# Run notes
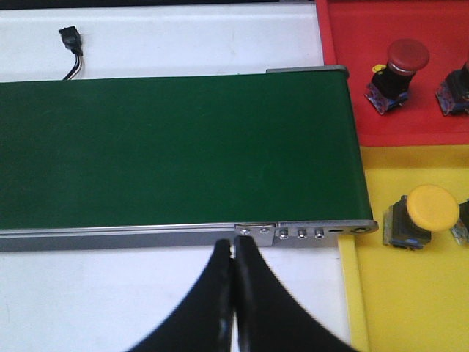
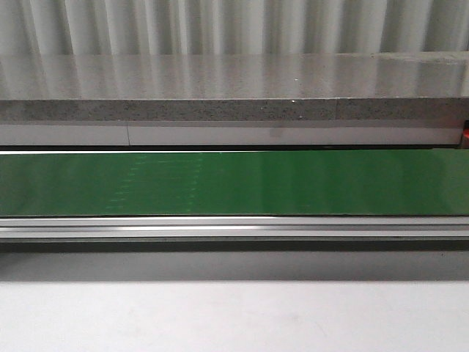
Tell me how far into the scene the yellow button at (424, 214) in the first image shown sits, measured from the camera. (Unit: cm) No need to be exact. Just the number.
28
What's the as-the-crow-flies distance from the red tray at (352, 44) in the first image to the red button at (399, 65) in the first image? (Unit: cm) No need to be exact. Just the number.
12
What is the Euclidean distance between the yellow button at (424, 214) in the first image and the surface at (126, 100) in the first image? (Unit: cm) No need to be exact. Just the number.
27
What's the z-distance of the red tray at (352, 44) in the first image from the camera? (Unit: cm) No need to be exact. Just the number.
45
